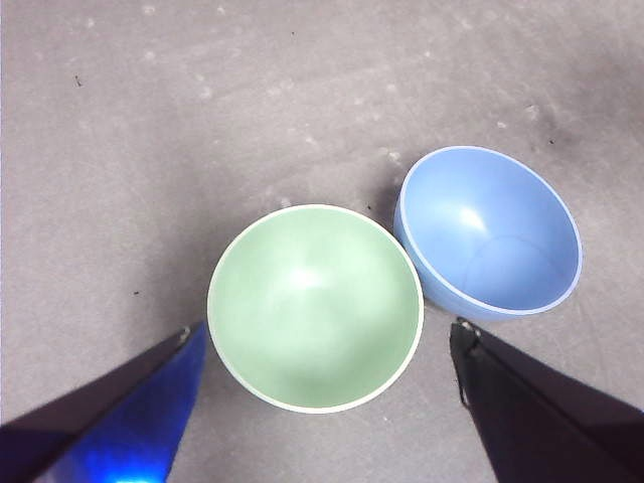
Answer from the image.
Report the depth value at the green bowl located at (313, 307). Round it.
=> about 40 centimeters
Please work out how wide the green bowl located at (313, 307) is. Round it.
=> about 15 centimeters
